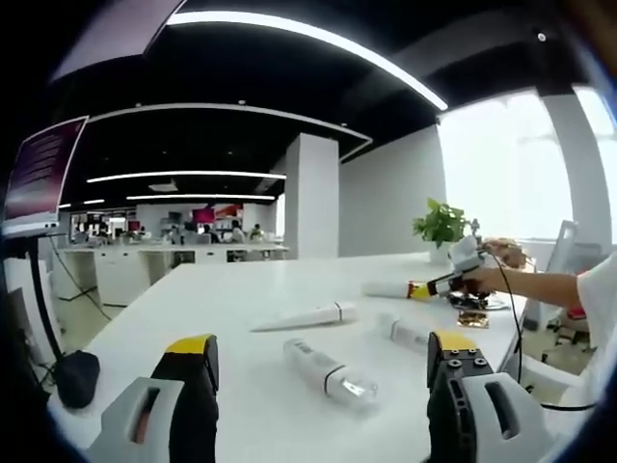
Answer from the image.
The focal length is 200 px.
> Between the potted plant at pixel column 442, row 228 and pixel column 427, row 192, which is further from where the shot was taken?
pixel column 427, row 192
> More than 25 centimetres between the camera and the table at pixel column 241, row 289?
yes
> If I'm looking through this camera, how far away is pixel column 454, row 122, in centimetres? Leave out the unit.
185.9
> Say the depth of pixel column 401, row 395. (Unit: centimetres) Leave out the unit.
14.9
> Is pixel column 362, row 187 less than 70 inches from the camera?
no
